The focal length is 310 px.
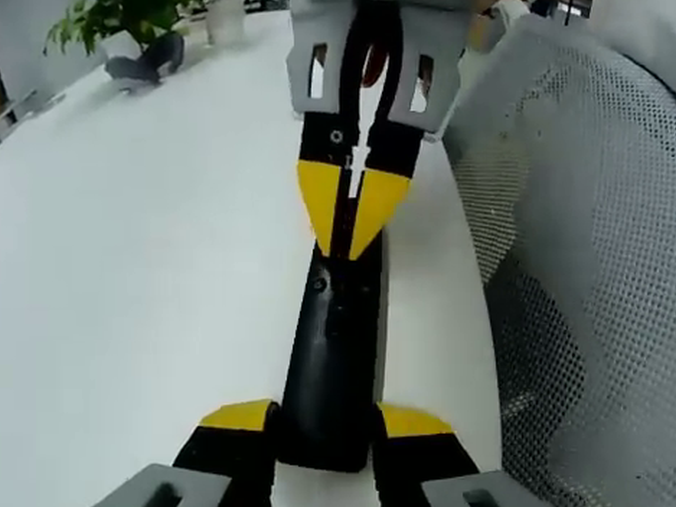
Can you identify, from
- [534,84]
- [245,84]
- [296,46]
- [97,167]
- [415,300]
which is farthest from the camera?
[245,84]

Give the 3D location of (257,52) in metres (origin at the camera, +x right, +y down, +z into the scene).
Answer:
(-0.160, -0.407, 0.505)

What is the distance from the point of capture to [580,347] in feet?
0.513

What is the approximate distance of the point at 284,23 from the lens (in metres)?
0.782

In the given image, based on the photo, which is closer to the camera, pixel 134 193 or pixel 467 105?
pixel 134 193

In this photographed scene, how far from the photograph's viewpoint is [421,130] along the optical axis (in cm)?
12.7

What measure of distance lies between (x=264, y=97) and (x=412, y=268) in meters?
0.294

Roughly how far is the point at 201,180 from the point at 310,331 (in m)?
0.167

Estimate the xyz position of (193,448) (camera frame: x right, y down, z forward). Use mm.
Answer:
(-39, 54, 65)

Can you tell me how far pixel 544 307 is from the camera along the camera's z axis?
0.650 feet

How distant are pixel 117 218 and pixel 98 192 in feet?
0.211

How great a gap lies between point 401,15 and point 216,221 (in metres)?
0.172

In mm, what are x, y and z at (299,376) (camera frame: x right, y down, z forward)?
(-16, 53, 123)

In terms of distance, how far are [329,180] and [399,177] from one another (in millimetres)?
33

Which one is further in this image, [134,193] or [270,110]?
[270,110]

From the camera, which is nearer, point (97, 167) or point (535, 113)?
point (535, 113)

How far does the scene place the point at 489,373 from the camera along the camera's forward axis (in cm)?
13.5

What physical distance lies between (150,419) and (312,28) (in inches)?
8.18

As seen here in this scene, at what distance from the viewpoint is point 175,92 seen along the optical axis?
0.381 metres

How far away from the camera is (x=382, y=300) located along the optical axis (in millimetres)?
163

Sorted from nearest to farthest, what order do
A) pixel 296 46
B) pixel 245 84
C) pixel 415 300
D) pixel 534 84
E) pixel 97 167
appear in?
pixel 296 46
pixel 415 300
pixel 534 84
pixel 97 167
pixel 245 84

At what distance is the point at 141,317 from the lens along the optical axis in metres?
0.152

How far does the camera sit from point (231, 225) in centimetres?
19.8
